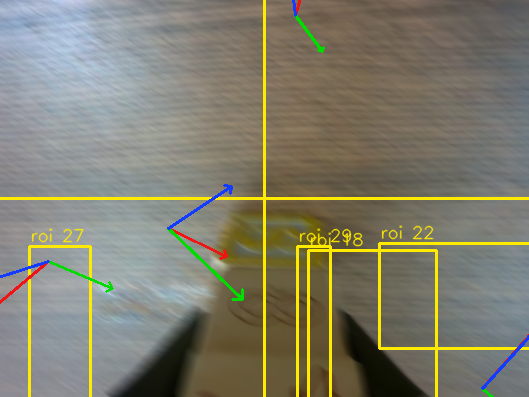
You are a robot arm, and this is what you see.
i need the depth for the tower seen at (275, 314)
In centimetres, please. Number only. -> 7.9
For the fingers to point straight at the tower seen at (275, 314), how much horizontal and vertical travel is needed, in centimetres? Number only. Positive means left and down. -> (-0.1, -1.5)
